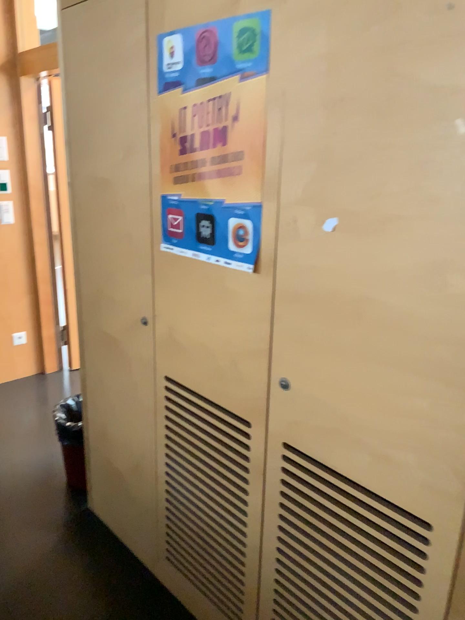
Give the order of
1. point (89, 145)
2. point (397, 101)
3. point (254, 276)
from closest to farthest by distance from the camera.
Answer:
point (397, 101)
point (254, 276)
point (89, 145)

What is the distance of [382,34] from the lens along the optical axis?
0.95 m

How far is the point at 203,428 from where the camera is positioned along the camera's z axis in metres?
1.61

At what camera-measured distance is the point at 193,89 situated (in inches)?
53.3

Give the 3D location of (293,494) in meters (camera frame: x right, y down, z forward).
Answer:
(0.16, 0.50, 1.36)

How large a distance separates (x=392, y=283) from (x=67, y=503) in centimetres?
199

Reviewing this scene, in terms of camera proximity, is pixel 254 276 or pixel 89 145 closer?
pixel 254 276

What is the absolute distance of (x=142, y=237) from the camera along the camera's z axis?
165 cm

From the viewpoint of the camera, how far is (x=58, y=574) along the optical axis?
200 cm

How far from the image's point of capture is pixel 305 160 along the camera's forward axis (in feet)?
3.71

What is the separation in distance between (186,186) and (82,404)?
4.04 feet

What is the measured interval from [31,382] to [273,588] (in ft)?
8.69

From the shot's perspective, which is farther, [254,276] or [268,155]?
[254,276]

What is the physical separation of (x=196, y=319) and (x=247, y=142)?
1.77ft

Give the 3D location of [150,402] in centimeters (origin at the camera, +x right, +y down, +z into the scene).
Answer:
(-29, 35, 182)

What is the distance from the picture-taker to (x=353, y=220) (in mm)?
1066

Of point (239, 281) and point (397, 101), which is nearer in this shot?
point (397, 101)

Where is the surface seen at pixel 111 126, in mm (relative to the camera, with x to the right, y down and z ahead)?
(-394, -581, 1692)

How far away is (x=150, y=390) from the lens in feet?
5.92

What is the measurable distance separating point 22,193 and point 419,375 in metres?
3.13

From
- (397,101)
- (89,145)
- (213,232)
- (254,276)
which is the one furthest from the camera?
(89,145)

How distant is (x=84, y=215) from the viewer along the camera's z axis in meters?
1.93

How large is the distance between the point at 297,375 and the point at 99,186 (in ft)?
3.37
